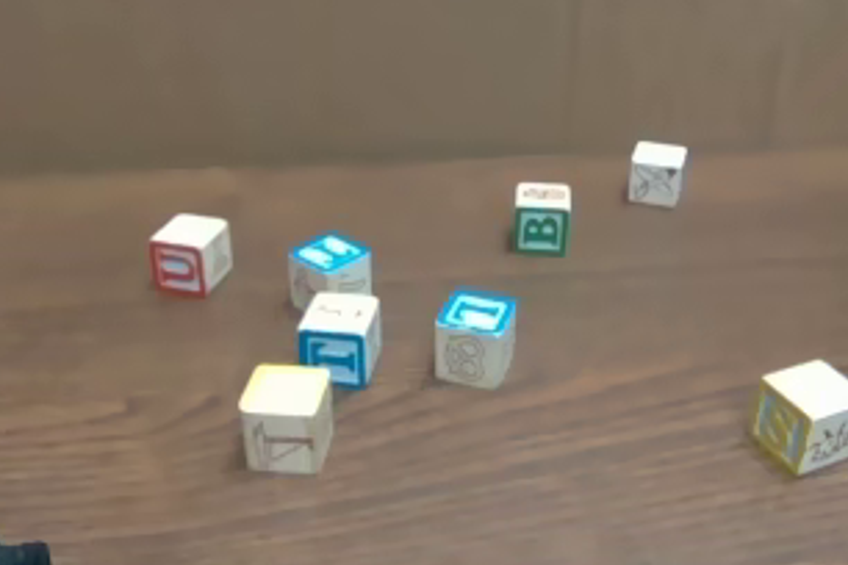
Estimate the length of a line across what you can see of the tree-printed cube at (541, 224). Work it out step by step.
Real size ≈ 3.9 cm
Edge pixels: (541, 184), (541, 253)
Size in the image = 253 − 184 = 69 px
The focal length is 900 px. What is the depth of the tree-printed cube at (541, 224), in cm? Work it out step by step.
Distance from the camera = focal length × real size ÷ size in the image = 900 × 3.9 ÷ 69 = 50.9 cm
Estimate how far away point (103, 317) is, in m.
0.450
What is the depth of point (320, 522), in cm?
32.9
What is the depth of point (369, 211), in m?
0.560
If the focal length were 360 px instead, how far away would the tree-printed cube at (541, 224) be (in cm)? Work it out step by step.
Distance from the camera = focal length × real size ÷ size in the image = 360 × 3.9 ÷ 69 = 20.3 cm
